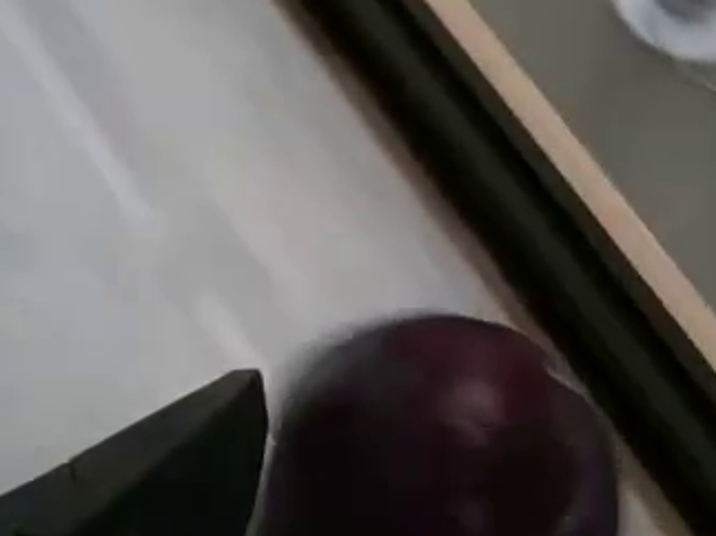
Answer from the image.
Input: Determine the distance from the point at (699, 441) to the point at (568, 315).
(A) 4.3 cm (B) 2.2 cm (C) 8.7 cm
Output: (A)
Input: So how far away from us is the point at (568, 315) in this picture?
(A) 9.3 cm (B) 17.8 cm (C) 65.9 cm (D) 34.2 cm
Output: (B)
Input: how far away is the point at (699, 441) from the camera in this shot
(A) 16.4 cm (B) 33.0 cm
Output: (A)
